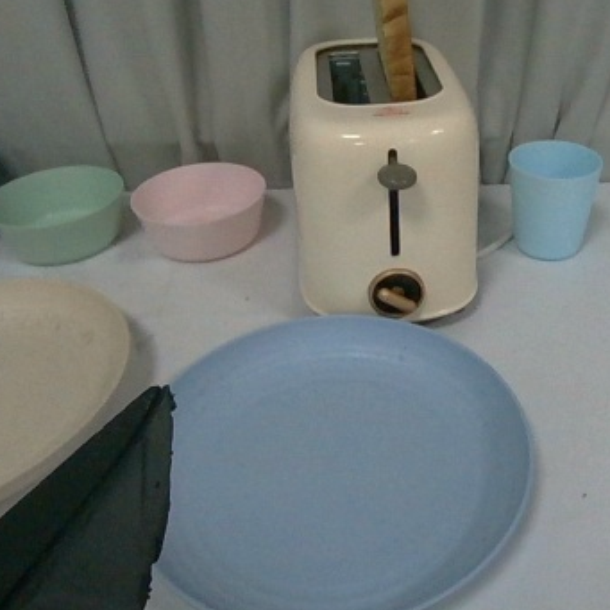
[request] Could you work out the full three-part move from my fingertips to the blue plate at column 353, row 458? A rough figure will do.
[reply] The fingertips need to go 23 mm left, 255 mm down and 218 mm forward.
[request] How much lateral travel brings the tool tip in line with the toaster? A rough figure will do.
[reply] For the toaster: 4 mm left.
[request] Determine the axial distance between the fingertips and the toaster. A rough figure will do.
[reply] About 329 mm.
